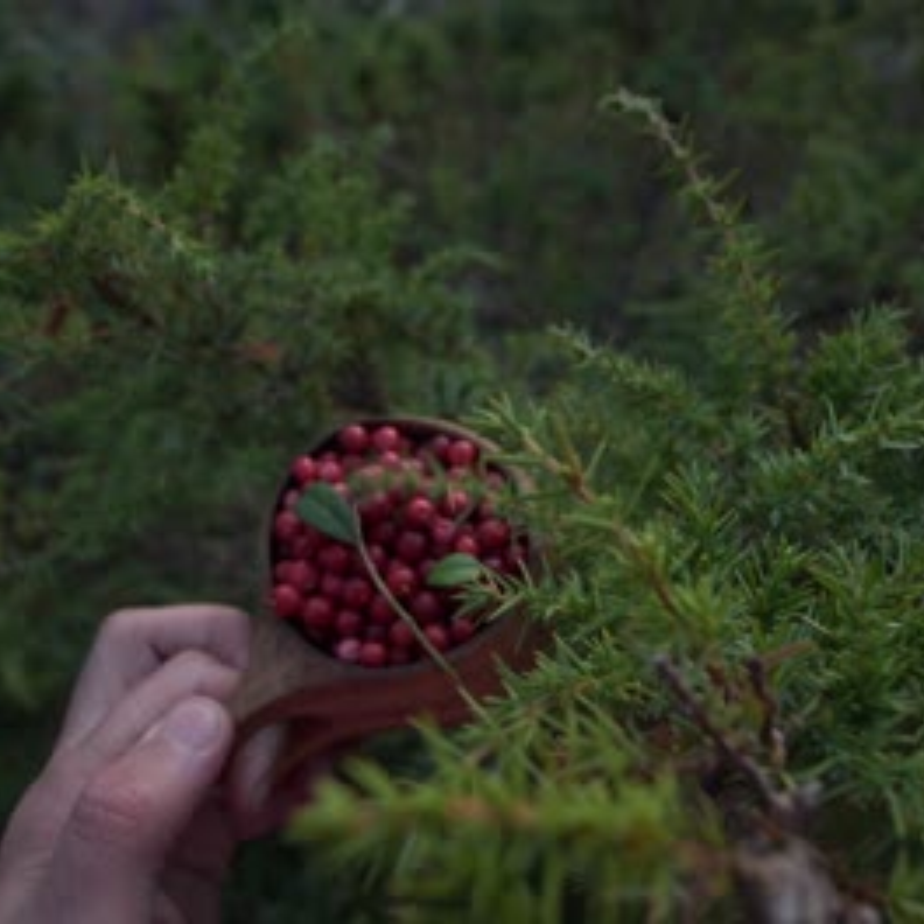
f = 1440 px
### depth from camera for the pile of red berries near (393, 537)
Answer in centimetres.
The camera is 49.4 centimetres from the pile of red berries near (393, 537).

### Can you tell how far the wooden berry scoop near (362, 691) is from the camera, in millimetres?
Close to 504 millimetres.

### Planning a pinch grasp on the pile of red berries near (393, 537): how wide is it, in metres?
0.083 metres or so.

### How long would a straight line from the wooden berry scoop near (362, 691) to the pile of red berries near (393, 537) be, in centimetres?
It's about 5.6 centimetres.

